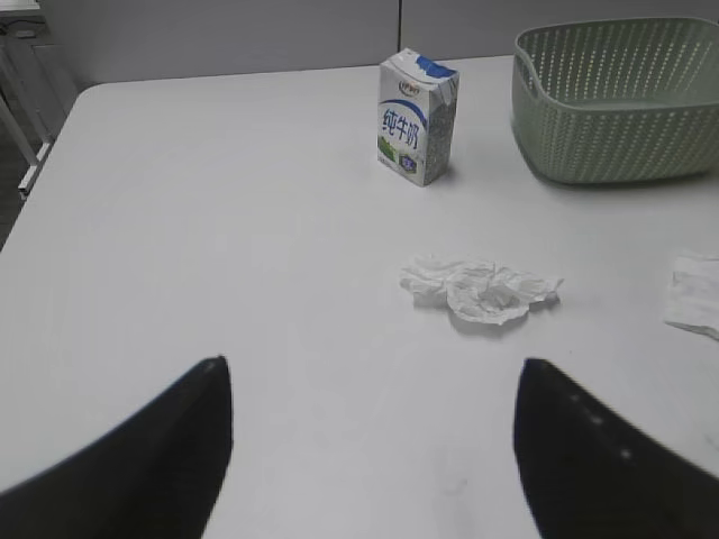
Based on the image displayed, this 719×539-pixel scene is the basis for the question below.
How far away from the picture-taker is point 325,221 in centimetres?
50.4

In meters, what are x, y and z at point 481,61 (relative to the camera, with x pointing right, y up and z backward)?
(0.148, 0.240, -0.694)

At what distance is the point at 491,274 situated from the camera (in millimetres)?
427

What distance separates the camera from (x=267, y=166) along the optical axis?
56.1cm

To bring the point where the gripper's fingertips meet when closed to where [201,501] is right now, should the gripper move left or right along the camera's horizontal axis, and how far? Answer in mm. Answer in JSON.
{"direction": "left", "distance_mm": 32}

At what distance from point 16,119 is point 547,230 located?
1.702m

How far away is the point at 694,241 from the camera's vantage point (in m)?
0.476

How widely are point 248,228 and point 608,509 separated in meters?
0.446

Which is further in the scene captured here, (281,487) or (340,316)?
(340,316)

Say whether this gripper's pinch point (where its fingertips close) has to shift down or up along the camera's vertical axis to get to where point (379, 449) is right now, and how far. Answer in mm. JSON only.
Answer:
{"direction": "down", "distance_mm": 95}

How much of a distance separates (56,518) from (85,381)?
0.376m

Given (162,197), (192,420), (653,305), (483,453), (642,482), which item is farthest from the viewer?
(162,197)

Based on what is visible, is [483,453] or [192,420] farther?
[483,453]

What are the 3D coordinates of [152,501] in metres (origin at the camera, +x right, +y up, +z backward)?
(-0.030, -0.036, -0.080)

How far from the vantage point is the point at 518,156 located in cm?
56.2

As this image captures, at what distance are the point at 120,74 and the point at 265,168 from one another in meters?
0.258

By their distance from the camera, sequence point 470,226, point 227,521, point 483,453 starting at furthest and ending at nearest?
1. point 470,226
2. point 483,453
3. point 227,521

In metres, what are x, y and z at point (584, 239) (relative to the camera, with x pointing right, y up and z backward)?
(0.192, 0.011, -0.481)

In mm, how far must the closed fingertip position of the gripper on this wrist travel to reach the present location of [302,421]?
268

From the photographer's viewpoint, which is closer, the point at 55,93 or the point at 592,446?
the point at 592,446

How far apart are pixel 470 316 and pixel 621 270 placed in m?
0.144

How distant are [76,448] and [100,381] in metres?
0.049

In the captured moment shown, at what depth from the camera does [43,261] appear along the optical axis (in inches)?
18.83

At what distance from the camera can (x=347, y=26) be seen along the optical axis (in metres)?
0.652

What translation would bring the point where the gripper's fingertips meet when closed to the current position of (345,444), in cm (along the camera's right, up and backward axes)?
(-1.4, -9.2, -24.1)

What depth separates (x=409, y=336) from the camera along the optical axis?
41.6 cm

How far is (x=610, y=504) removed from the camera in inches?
3.11
